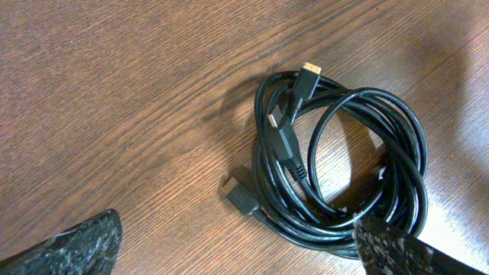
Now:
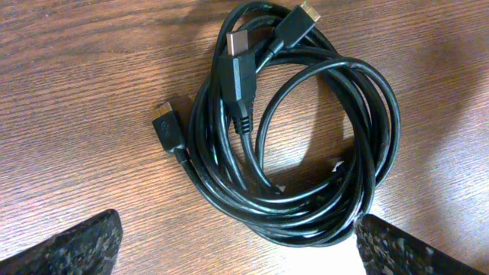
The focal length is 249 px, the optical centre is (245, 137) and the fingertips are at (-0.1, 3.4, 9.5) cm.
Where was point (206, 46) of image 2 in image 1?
[243, 122]
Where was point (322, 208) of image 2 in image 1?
[388, 213]
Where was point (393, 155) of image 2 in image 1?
[424, 147]
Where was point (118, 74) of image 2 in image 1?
[187, 170]
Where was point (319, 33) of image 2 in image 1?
[323, 77]
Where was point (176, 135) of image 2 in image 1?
[250, 200]
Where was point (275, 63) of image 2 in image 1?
[300, 113]
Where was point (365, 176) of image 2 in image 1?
[410, 173]
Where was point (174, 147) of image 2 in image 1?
[252, 210]
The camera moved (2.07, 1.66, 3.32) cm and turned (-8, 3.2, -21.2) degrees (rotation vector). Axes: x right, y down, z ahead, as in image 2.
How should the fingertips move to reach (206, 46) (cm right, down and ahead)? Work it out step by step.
Same point in image 1: (243, 122)
Lens distortion: small
Without the rotation = (243, 122) rotated by (8, -3.2, 21.2) degrees = (241, 85)
Shift in y = 85 − 46 = 39 px
Pixels from centre = 85 − 137 = -52 px
Depth = (focal length × move down − pixels from centre × move ahead) ÷ shift = (249 × 1.66 − (-52) × 3.32) ÷ 39 = (413.34 − (-172.64)) ÷ 39 = 585.98 ÷ 39 = 15.0 cm
Right of the camera = (x − centre x) × depth ÷ focal length = (206 − 245) × 15.0 ÷ 249 = -2.3 cm
Down from the camera = (y − centre y) × depth ÷ focal length = (46 − 137) × 15.0 ÷ 249 = -5.5 cm
From the fingertips = (right, down, depth) − fingertips = (-2.3, -5.5, 15.0) − (-0.1, 3.4, 9.5) = (-2.2, -8.9, 5.5) cm
Between the fingers? no
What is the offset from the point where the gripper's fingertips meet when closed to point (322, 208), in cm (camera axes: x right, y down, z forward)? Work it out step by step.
Same point in image 1: (388, 213)
Lens distortion: small, but the point shifts too little to triangulate reliably
Depth ≈ 15.2 cm
Right of the camera = (x − centre x) × depth ÷ focal length = (322 − 245) × 15.2 ÷ 249 = 4.7 cm
Down from the camera = (y − centre y) × depth ÷ focal length = (208 − 137) × 15.2 ÷ 249 = 4.3 cm
From the fingertips = (right, down, depth) − fingertips = (4.7, 4.3, 15.2) − (-0.1, 3.4, 9.5) = (4.8, 0.9, 5.7) cm
Between the fingers? no
